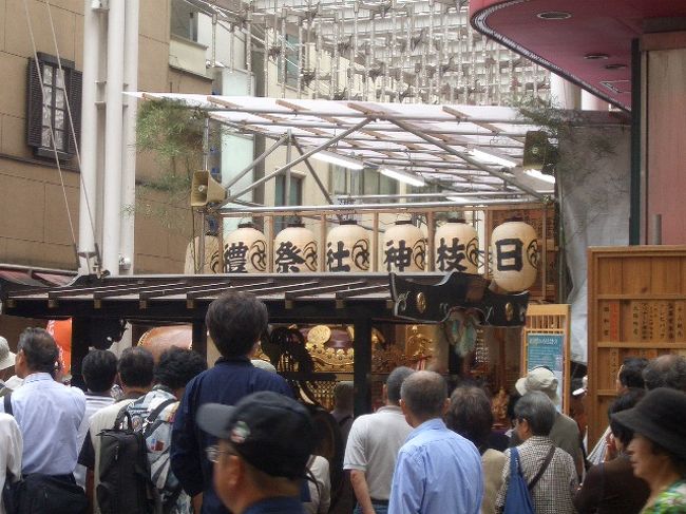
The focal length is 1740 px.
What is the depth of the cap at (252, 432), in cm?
372.9
